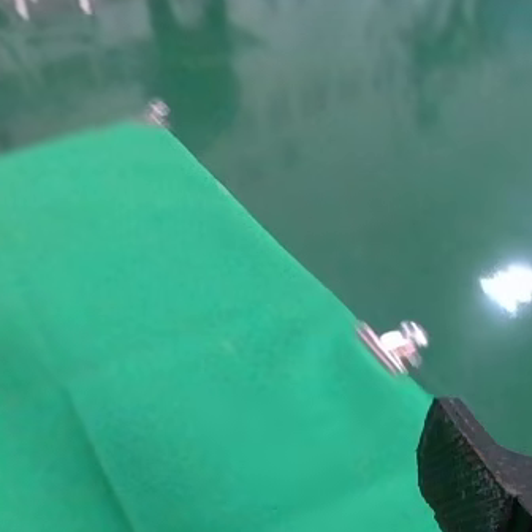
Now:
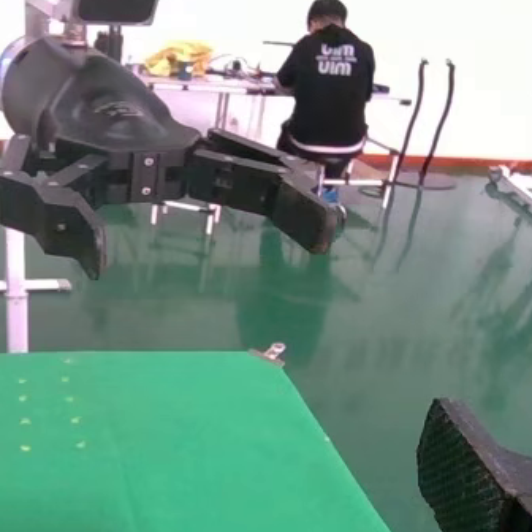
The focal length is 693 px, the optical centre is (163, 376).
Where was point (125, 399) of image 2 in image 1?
[7, 208]
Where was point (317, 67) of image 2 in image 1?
out of view
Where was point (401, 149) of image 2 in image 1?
out of view
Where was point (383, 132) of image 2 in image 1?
out of view
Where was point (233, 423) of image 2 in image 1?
[124, 200]
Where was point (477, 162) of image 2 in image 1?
out of view
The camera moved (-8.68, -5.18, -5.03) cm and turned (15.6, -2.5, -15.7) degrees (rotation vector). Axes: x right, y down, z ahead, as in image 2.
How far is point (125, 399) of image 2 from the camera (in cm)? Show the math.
In image 1: (7, 208)
Lens distortion: small
With the camera's turn undone = (7, 208) rotated by (-15.6, 2.5, 15.7) degrees = (67, 368)
Disparity in x = 67 − 125 = -58 px
Pixels from centre = 67 − 163 = -96 px
Depth = (focal length × move right − pixels from centre × move ahead) ÷ disparity = (693 × (-8.68) − (-96) × (-5.03)) ÷ (-58) = (-6015.24 − 482.88) ÷ (-58) = -6498.12 ÷ (-58) = 112.0 cm
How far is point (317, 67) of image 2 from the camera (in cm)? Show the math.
In image 1: out of view, so can't triangulate
Estimated depth ≈ 317.4 cm
